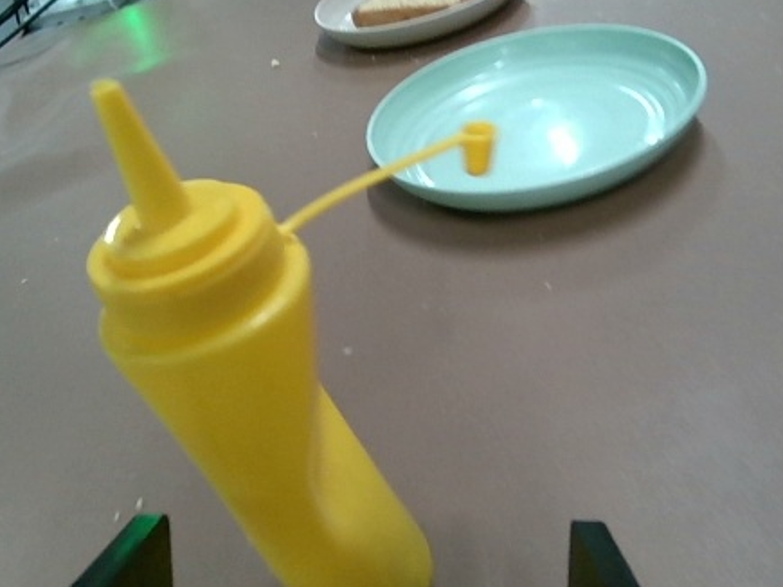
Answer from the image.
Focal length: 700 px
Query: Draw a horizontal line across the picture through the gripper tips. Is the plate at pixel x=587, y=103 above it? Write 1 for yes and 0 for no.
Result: 1
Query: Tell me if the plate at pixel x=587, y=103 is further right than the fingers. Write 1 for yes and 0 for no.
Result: 1
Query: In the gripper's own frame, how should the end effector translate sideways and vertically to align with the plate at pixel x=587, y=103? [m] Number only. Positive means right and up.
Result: (0.116, 0.138)
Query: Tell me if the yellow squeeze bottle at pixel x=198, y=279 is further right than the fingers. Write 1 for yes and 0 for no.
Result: 0
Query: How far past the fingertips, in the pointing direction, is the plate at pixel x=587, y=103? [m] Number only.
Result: 0.284
